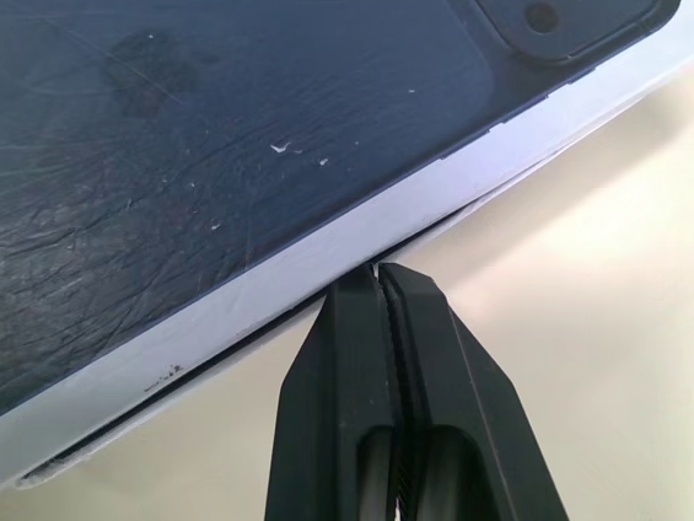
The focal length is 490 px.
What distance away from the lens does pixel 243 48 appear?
9.2 cm

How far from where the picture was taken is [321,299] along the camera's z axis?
0.284 feet

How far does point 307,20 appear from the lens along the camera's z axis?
9.4 centimetres

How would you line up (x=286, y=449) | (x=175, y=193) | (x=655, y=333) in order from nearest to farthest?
1. (x=286, y=449)
2. (x=175, y=193)
3. (x=655, y=333)

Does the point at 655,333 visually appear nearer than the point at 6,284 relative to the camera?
No

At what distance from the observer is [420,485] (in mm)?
65

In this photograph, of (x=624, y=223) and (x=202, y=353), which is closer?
(x=202, y=353)

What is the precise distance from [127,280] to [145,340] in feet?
0.038

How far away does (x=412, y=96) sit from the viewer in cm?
9.4

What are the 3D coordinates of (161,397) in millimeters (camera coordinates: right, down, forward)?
(-31, 23, 80)

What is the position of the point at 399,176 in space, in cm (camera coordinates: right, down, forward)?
(1.0, -1.6, 9.1)

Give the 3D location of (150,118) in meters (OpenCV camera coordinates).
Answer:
(-0.036, -0.026, 0.087)

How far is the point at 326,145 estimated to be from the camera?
0.298ft

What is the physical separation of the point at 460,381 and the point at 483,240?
0.081m

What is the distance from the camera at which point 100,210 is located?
0.083 meters

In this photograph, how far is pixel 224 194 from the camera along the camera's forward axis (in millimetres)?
87

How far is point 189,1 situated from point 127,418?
3.05 inches

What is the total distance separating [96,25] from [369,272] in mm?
69

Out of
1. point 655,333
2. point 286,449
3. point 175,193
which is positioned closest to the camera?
point 286,449

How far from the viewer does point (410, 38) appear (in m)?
0.096

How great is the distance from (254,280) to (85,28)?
2.30 inches
